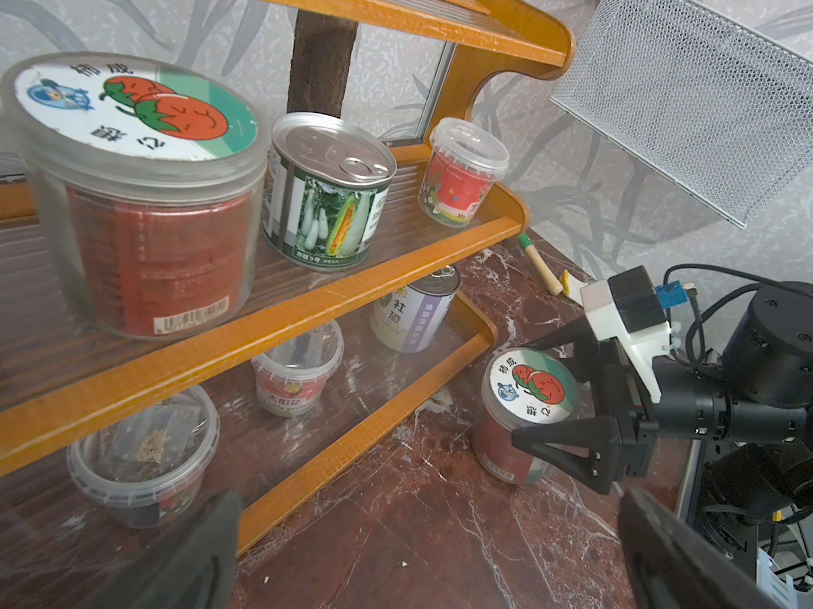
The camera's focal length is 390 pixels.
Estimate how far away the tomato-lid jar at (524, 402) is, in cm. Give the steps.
Actual size ~ 11.5 cm
Edge pixels: (490, 472), (547, 356)
Size in the image = sqrt((547 - 490)**2 + (472 - 356)**2) = 129 px
Depth = focal length * actual size / size in the image = 390 * 11.5 / 129 = 34.8 cm
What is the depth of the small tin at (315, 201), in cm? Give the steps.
Actual size ~ 9.4 cm
Edge pixels: (295, 262), (343, 121)
Size in the image = sqrt((343 - 295)**2 + (262 - 121)**2) = 149 px
Depth = focal length * actual size / size in the image = 390 * 9.4 / 149 = 24.6 cm
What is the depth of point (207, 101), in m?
0.17
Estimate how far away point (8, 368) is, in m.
0.15
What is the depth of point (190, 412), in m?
0.23
